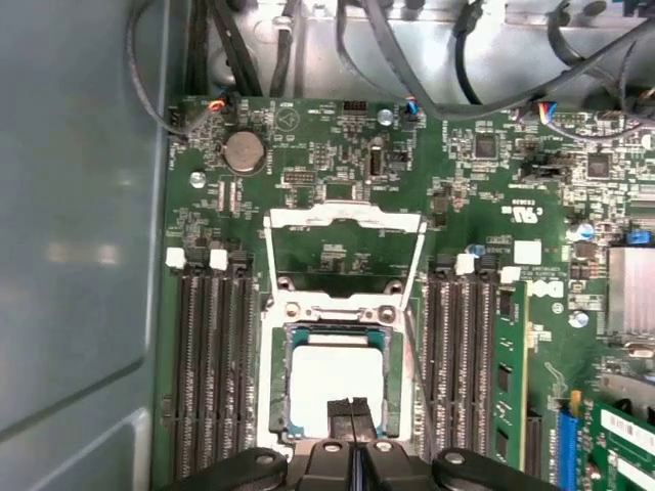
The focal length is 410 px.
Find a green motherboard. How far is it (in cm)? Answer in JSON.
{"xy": [355, 242], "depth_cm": 20.5}
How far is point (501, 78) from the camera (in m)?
0.22
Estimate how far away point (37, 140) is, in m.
0.12
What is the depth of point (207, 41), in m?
0.23
